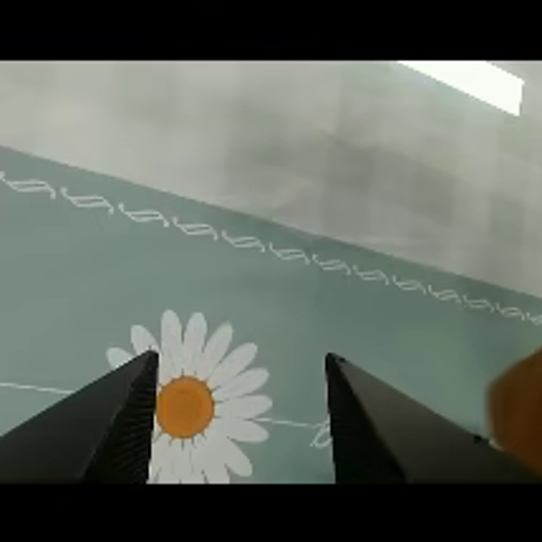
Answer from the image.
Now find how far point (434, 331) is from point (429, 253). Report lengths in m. Close to 0.060 m.
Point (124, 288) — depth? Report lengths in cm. I'd estimate 36.5 cm.
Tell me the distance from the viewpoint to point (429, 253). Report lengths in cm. 47.3 cm, roughly.
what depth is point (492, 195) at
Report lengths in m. Point (492, 195) sits about 0.507 m away.
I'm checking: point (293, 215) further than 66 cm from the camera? No.
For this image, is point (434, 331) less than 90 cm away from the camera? Yes.
